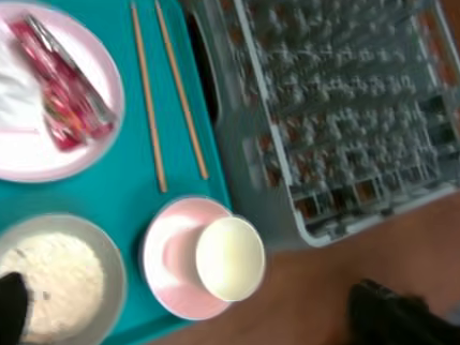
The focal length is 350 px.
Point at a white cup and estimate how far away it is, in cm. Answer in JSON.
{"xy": [230, 258], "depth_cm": 33.6}
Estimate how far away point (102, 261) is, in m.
0.331
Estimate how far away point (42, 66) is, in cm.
33.4
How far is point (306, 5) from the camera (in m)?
0.563
